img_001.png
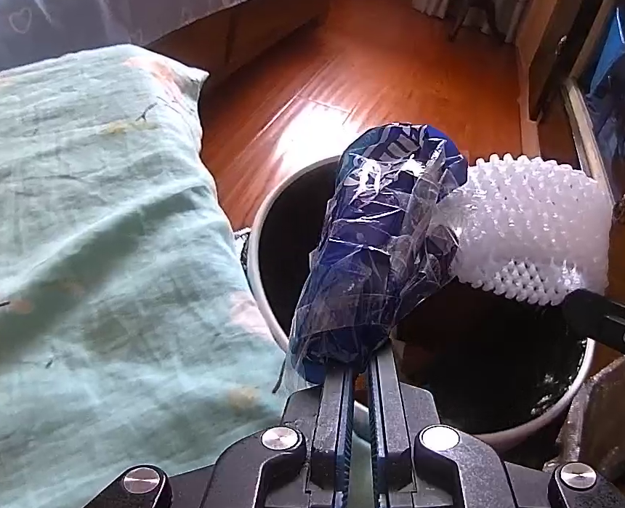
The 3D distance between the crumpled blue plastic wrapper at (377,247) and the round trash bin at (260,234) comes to 4.7 inches.
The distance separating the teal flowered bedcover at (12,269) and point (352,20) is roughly 77.2 inches.
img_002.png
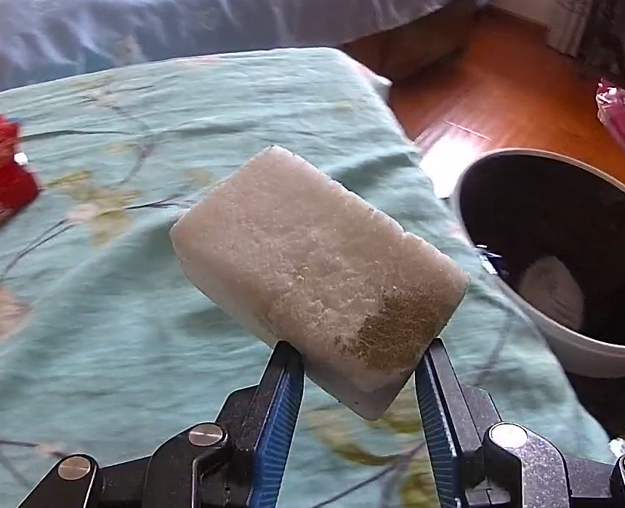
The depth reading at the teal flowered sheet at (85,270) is 8.4 inches.
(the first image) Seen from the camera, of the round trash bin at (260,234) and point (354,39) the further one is point (354,39).
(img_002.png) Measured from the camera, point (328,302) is 4.5 inches away.
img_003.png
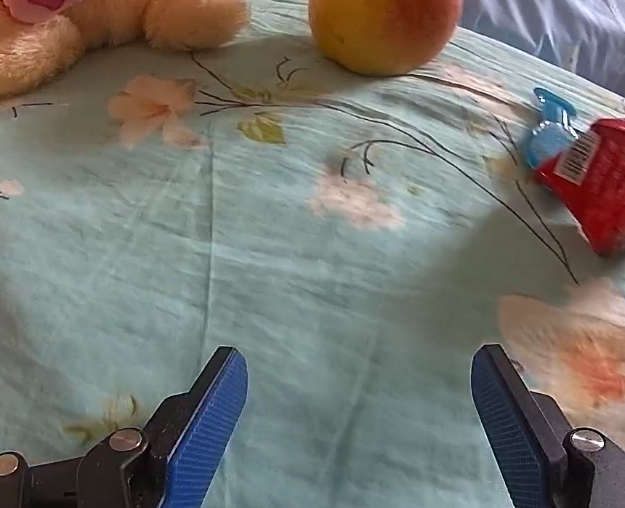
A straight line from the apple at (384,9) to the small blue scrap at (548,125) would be 4.6 inches long.
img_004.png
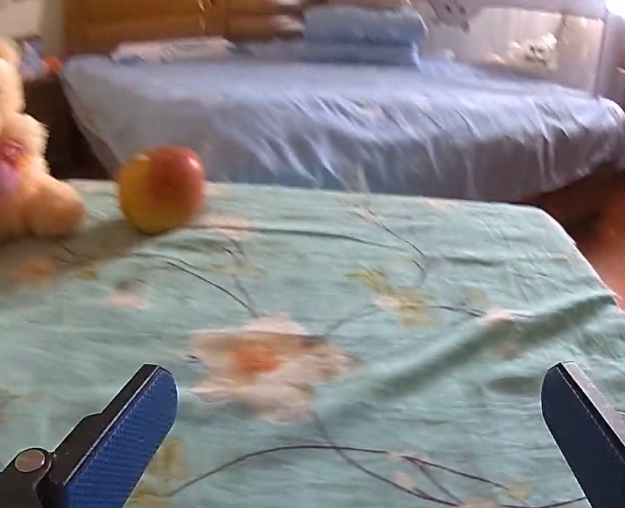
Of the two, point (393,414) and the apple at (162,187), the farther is the apple at (162,187).
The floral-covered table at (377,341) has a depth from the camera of 11.9 inches.
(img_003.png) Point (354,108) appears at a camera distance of 9.1 inches.
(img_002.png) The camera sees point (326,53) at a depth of 15.9 inches.
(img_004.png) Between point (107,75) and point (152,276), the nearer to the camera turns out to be point (152,276).
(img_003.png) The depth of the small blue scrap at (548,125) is 9.1 inches.
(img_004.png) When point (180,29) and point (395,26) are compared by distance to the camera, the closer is point (395,26).
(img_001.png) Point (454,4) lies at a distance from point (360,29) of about 25.3 inches.
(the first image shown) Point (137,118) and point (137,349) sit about 6.1 inches from each other.
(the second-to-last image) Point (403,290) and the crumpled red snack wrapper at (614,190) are 4.5 inches apart.
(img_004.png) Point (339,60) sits 70.9 inches from the camera.
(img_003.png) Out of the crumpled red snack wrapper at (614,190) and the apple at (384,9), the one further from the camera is the apple.
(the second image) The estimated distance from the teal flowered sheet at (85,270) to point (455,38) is 66.7 inches.
